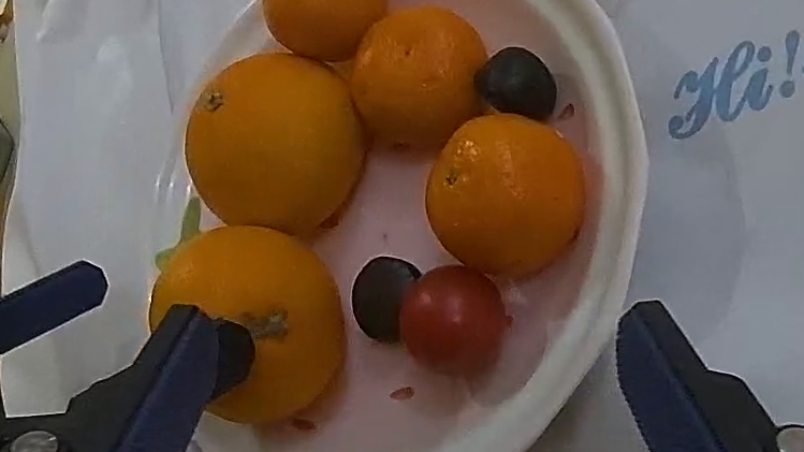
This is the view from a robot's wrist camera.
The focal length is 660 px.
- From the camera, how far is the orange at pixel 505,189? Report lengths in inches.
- 6.4 in
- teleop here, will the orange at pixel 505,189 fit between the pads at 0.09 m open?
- yes
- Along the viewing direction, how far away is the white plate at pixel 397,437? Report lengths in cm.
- 18.2 cm
